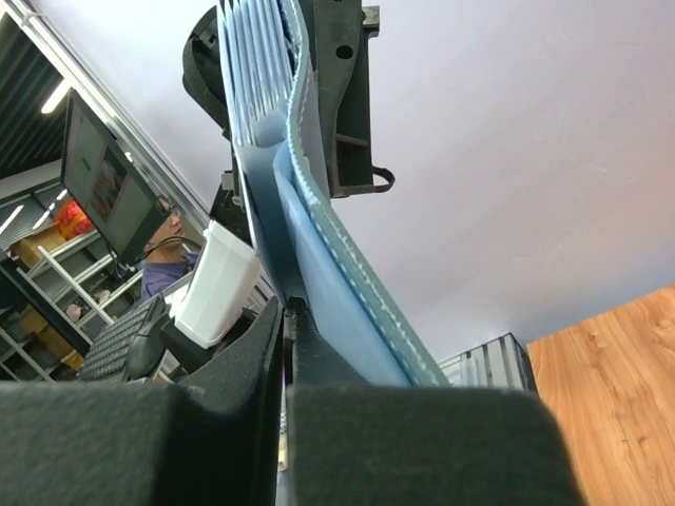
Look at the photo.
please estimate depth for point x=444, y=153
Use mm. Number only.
645
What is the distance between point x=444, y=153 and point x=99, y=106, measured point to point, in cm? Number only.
54.0
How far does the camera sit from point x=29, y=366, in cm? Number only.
397.5
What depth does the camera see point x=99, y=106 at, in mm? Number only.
697
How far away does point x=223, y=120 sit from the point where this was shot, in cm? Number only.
33.2
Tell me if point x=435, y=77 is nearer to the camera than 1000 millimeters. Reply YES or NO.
YES
